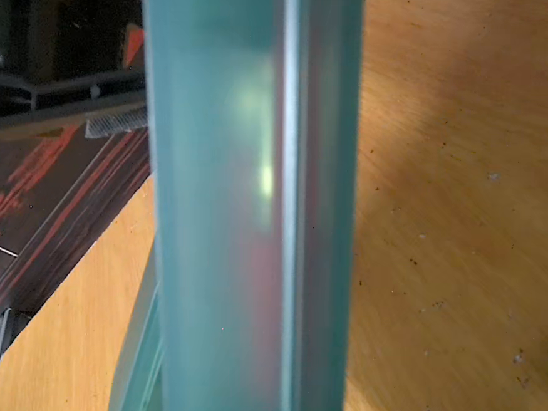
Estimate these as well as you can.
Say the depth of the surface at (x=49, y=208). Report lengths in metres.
Approximately 0.550 metres.

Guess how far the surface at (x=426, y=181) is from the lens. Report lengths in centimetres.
Around 23.2 centimetres.

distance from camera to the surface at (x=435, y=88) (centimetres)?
Depth: 25.8 centimetres.

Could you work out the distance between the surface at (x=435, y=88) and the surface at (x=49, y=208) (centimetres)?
Roughly 50.2 centimetres.

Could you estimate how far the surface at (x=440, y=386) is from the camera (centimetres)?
That's 18.3 centimetres.

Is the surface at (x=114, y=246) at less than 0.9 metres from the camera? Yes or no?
yes

